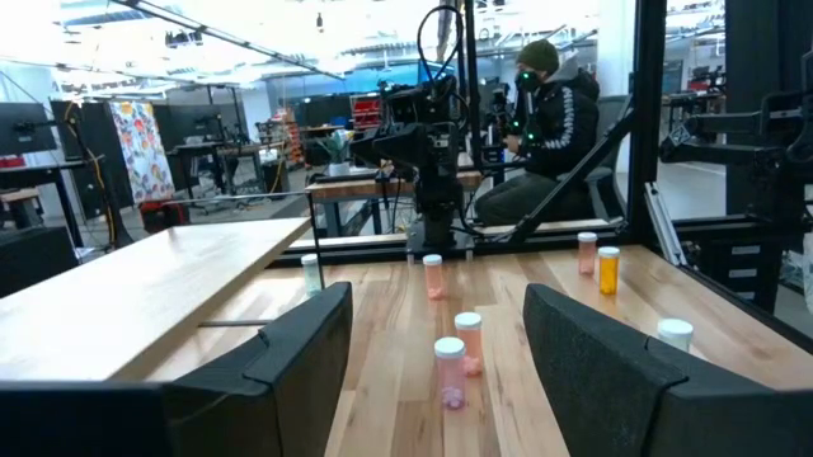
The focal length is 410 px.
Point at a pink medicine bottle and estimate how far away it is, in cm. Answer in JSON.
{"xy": [450, 348], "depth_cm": 36.0}
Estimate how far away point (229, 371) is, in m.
0.061
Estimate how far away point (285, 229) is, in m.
0.474
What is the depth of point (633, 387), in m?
0.065
